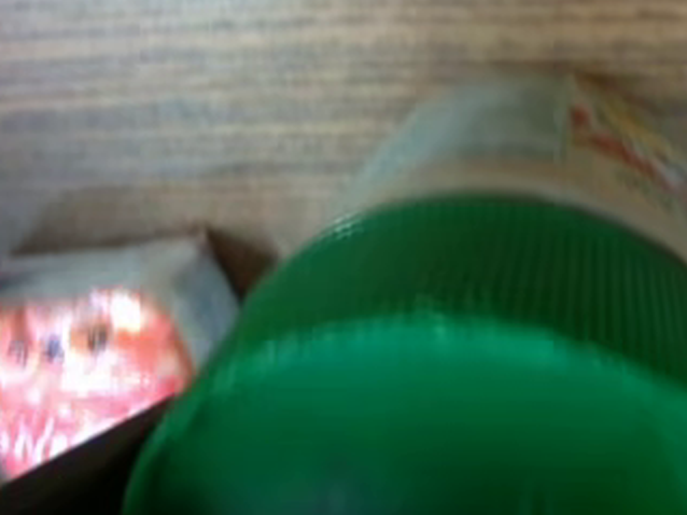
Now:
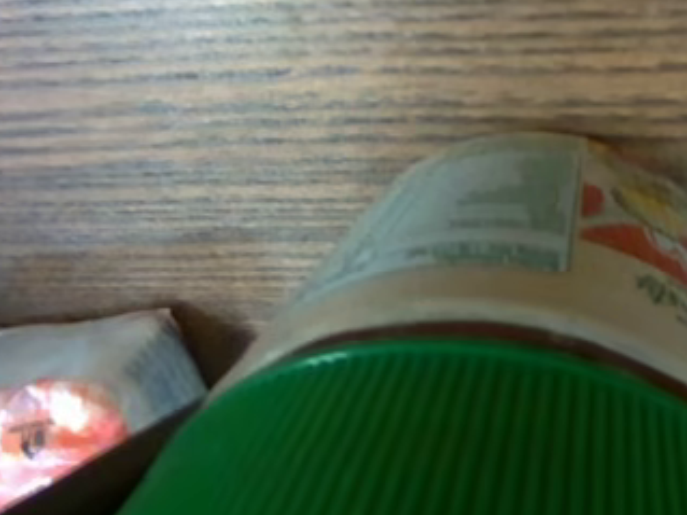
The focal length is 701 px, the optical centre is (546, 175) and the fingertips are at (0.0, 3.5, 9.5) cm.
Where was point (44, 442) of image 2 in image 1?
[106, 342]
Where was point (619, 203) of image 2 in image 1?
[603, 124]
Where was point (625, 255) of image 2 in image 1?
[606, 157]
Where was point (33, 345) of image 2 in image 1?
[87, 265]
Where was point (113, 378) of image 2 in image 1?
[163, 287]
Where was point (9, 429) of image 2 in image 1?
[76, 331]
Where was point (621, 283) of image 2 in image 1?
[602, 174]
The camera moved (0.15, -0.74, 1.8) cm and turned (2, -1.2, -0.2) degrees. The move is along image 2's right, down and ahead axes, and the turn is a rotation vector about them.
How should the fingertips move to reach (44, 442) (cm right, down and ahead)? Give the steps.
In image 1: (106, 342)
Lens distortion: small
Corrected for the turn = (106, 342) rotated by (-2, 1.2, 0.2) degrees = (122, 364)
Shift in x = 122 - 44 = 78 px
Pixels from centre = 122 - 546 = -424 px
Depth = (focal length * move right - pixels from centre * move ahead) / shift = (701 * 0.15 - (-424) * 1.8) / 78 = (105.15 - (-763.2)) / 78 = 868.35 / 78 = 11.1 cm
Right of the camera: about -8.1 cm
Down from the camera: about 4.3 cm
Offset = (right, down, depth) - fingertips = (-8.1, 4.3, 11.1) - (0.0, 3.5, 9.5) = (-8.1, 0.8, 1.6) cm
Between the fingers? no
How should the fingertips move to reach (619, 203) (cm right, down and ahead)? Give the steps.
In image 1: (603, 124)
Lens distortion: small
Corrected for the turn = (603, 124) rotated by (-2, 1.2, 0.2) degrees = (618, 149)
Shift in y = 149 - 203 = -54 px
Pixels from centre = 149 - 175 = -26 px
Depth = (focal length * move down - pixels from centre * move ahead) / shift = (701 * (-0.74) - (-26) * 1.8) / (-54) = (-518.74 - (-46.8)) / (-54) = -471.94 / (-54) = 8.7 cm
Right of the camera = (x - centre x) * depth / focal length = (619 - 546) * 8.7 / 701 = 0.9 cm
Down from the camera = (y - centre y) * depth / focal length = (203 - 175) * 8.7 / 701 = 0.3 cm
Offset = (right, down, depth) - fingertips = (0.9, 0.3, 8.7) - (0.0, 3.5, 9.5) = (0.9, -3.2, -0.8) cm
Between the fingers? no
